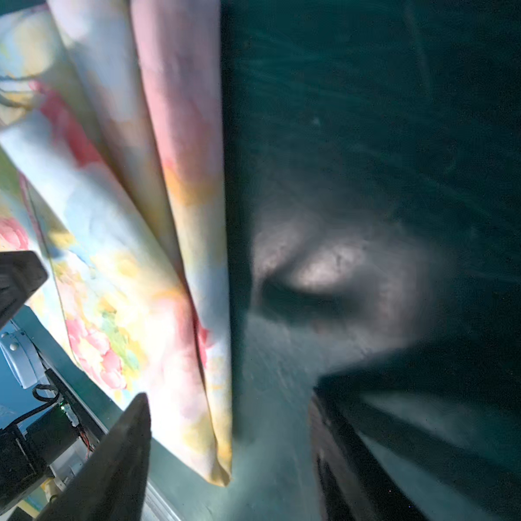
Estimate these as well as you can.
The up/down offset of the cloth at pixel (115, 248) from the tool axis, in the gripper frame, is 0.044 m up.
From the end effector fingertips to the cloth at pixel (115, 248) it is 0.059 m.
